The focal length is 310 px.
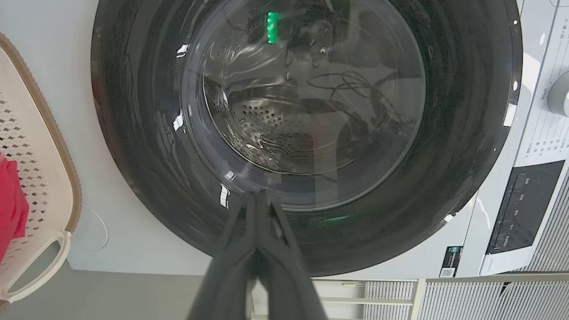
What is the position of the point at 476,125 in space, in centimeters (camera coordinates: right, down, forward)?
(19.6, -3.5, 32.1)

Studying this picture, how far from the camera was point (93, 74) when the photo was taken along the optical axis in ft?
1.051

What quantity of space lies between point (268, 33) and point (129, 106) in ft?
0.587

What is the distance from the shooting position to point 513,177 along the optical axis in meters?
0.382

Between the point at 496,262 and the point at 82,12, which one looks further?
the point at 496,262

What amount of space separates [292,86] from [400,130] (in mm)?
139

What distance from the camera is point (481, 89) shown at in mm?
307

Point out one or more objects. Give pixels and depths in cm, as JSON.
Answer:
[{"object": "door", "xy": [128, 83], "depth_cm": 32.3}]

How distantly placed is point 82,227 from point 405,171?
0.491 metres

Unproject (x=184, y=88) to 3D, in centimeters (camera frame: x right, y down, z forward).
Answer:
(-12.3, -8.7, 36.5)

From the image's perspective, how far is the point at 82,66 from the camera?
0.347m

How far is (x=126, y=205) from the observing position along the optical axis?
0.445 m

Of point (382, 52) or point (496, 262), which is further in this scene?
point (496, 262)

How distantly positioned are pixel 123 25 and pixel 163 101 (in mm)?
88

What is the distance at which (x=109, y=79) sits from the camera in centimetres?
32.0

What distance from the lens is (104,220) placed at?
0.464 meters

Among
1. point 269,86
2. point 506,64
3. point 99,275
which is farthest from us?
point 99,275

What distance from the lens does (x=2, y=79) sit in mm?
323
